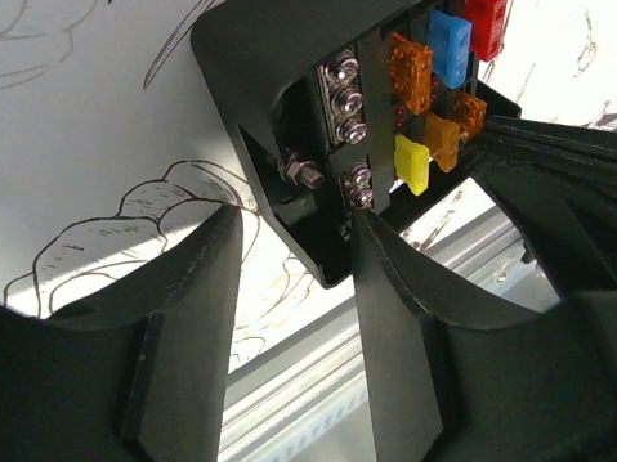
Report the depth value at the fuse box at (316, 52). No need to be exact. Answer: 10 centimeters
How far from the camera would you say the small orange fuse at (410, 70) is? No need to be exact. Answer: 12 centimeters
